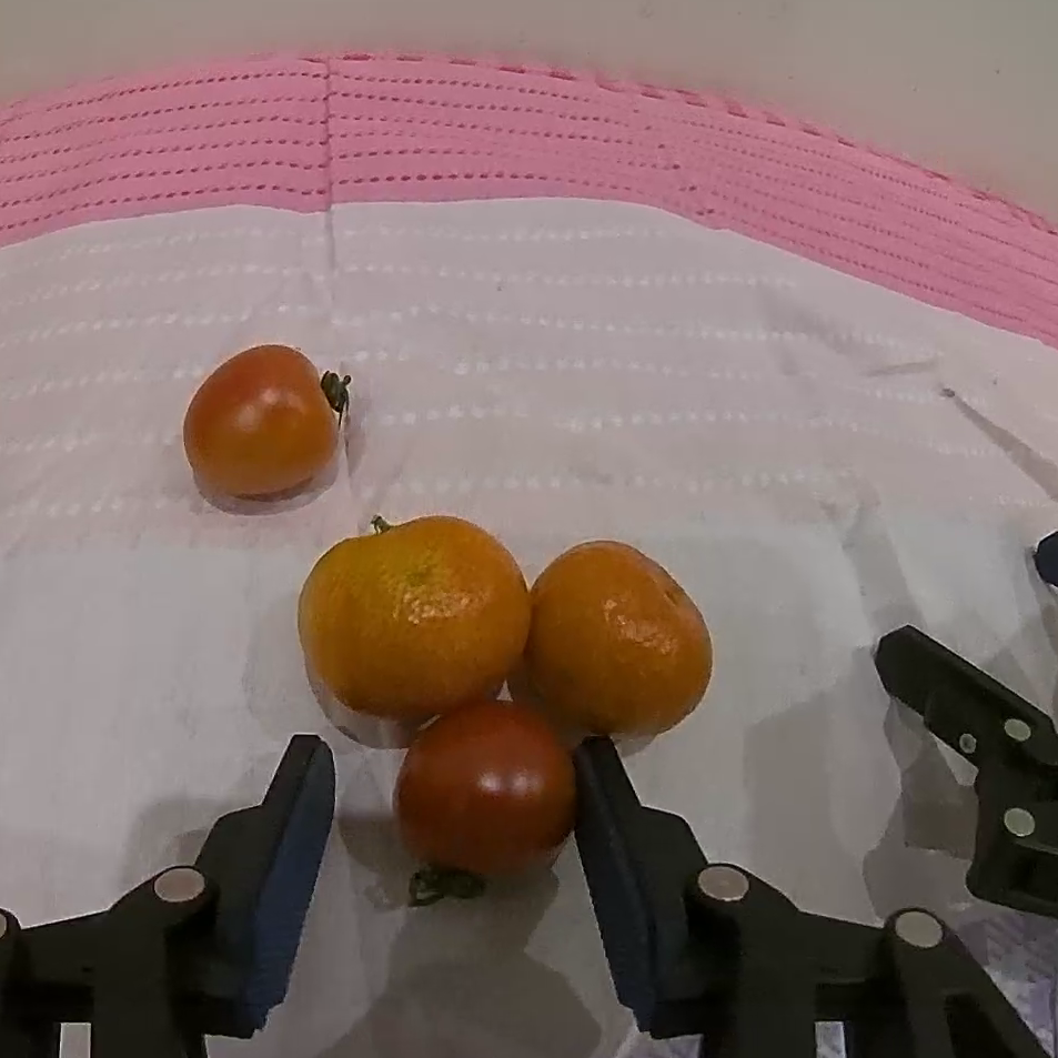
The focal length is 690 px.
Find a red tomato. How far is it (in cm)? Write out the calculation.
Position in the image: (263, 423)
Endpoints: (246, 497), (279, 345)
Span in pixels = √((279 − 246)² + (497 − 345)²) = 156 px
Actual span ≈ 3.2 cm
Distance = focal length × actual span ÷ span in pixels = 690 × 3.2 ÷ 156 = 14.2 cm
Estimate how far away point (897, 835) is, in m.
0.126
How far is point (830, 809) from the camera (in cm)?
12.7
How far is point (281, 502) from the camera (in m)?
0.147
